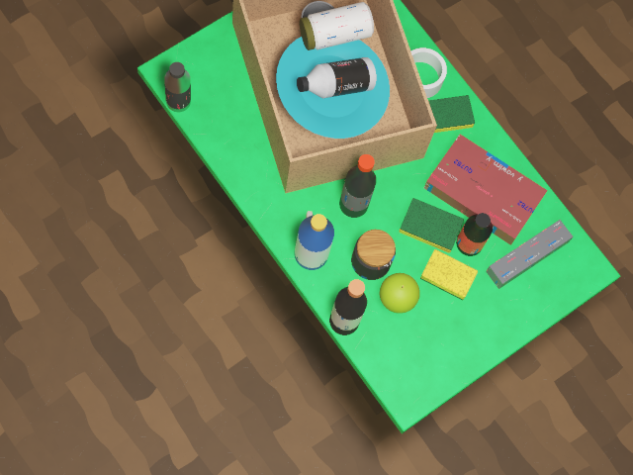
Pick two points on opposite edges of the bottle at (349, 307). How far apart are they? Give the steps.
Physical size ≈ 5.8 cm
Edges: (334, 302), (363, 312)
Size in the image = √((363 - 334)² + (312 - 302)²) = 31 px
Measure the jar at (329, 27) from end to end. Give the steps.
Physical size ≈ 14.8 cm
Edges: (301, 35), (372, 17)
Size in the image = √((372 - 301)² + (35 - 17)²) = 73 px
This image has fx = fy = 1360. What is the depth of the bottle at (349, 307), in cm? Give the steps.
Distance from the camera = focal length · physical size / size in the image = 1360 · 5.8 / 31 = 254.5 cm
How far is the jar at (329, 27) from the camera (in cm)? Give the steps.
Distance from the camera = focal length · physical size / size in the image = 1360 · 14.8 / 73 = 275.7 cm
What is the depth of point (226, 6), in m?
3.736
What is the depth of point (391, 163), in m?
2.795
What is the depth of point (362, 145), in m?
2.647
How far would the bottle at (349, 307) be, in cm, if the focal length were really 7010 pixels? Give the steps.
Distance from the camera = focal length · physical size / size in the image = 7010 · 5.8 / 31 = 1311.5 cm
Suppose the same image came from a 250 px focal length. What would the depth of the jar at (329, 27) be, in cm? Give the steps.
Distance from the camera = focal length · physical size / size in the image = 250 · 14.8 / 73 = 50.7 cm
